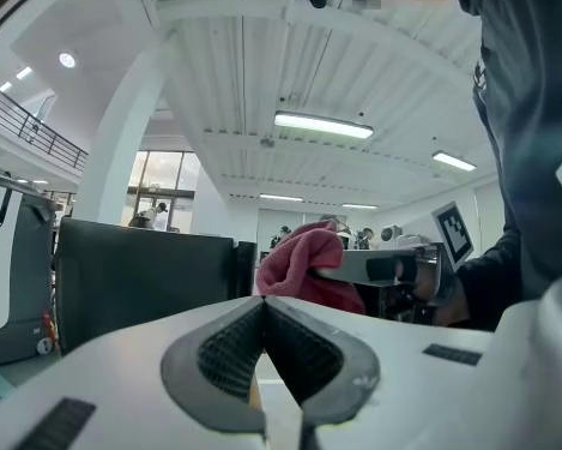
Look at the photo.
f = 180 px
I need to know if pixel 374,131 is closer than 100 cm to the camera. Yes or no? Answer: No
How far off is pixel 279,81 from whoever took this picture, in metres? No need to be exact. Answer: ~1.63 m
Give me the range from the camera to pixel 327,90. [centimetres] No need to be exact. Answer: ~173 cm
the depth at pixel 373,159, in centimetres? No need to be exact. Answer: ~306 cm
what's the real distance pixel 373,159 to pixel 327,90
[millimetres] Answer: ~1791 mm
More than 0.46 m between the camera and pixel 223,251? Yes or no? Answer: No
